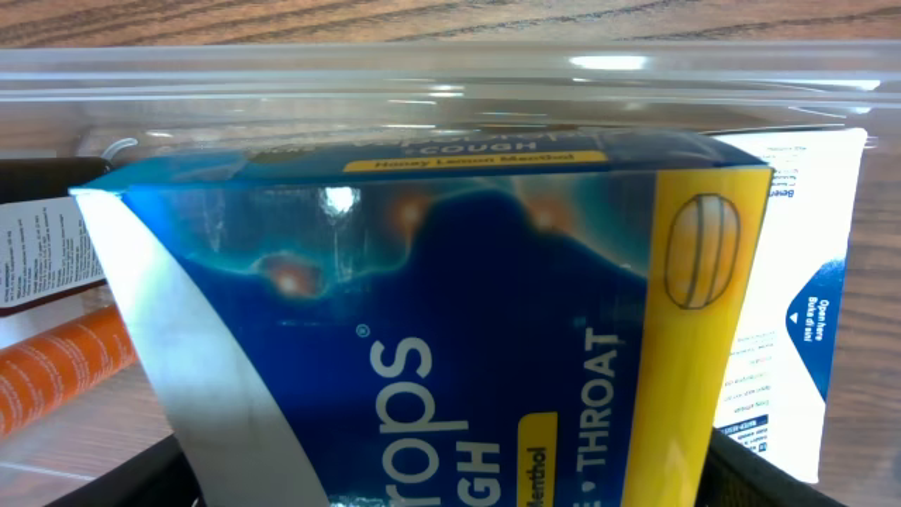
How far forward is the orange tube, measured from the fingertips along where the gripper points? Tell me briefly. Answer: Looks like 7.3 cm.
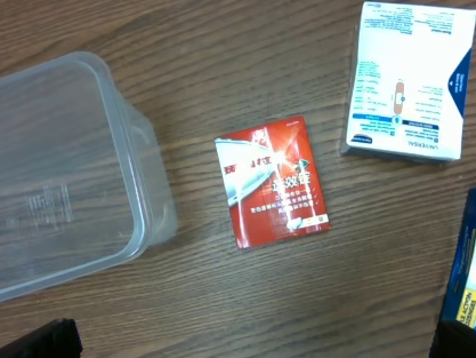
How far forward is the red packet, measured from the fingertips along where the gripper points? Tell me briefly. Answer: Looks like 17.7 cm.
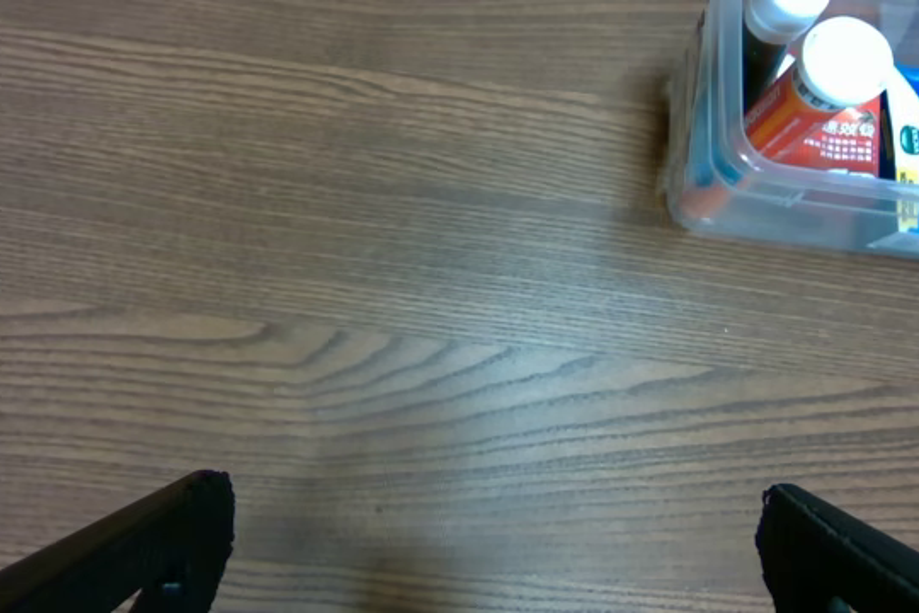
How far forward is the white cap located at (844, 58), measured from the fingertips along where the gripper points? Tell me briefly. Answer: Looks like 15.2 cm.
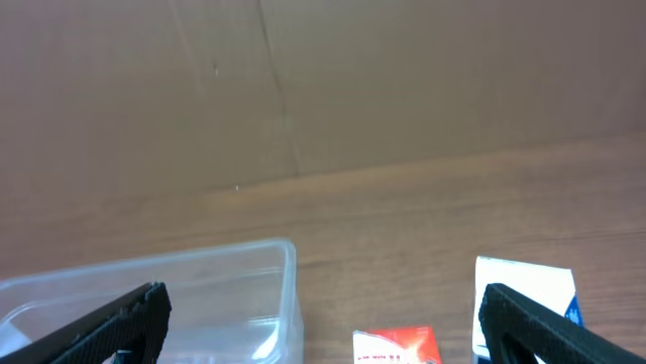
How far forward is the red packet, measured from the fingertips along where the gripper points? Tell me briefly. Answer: Looks like 11.9 cm.
